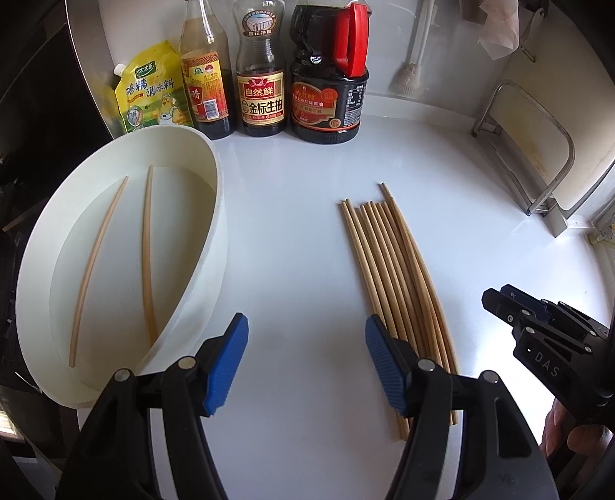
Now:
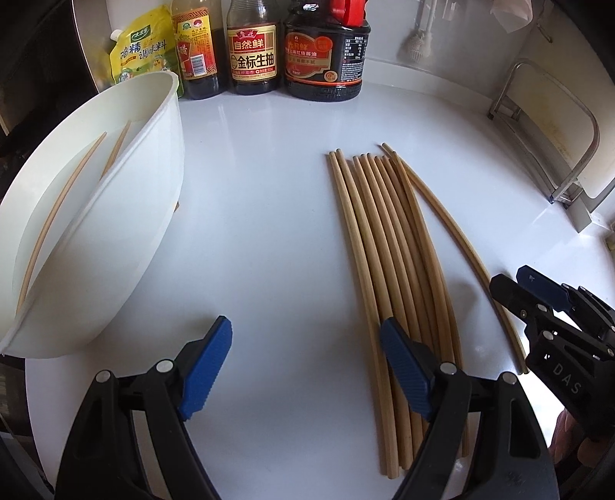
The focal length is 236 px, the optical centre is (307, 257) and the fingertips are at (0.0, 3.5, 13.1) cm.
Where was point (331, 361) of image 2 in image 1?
[341, 359]
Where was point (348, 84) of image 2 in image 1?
[349, 127]
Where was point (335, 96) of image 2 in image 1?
[338, 139]
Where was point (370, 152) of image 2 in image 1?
[373, 200]
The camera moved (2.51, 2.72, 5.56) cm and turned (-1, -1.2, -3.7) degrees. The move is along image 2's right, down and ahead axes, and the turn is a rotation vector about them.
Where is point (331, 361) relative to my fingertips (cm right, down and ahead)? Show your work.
Match in image 1: (341, 359)
Lens distortion: too large to triangulate
Depth ≈ 11.7 cm
Right of the camera ≈ 1.3 cm
Down from the camera ≈ 5.6 cm
Offset = (right, down, depth) - fingertips = (1.3, 5.6, 11.7) - (0.0, 3.5, 13.1) = (1.3, 2.1, -1.4) cm
Is that point where the fingertips would close? maybe
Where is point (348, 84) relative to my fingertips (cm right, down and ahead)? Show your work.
Match in image 1: (349, 127)
Lens distortion: too large to triangulate
Depth ≈ 21.8 cm
Right of the camera ≈ 4.9 cm
Down from the camera ≈ -20.2 cm
Offset = (right, down, depth) - fingertips = (4.9, -20.2, 21.8) - (0.0, 3.5, 13.1) = (4.9, -23.7, 8.7) cm
Is that point where the fingertips would close? no
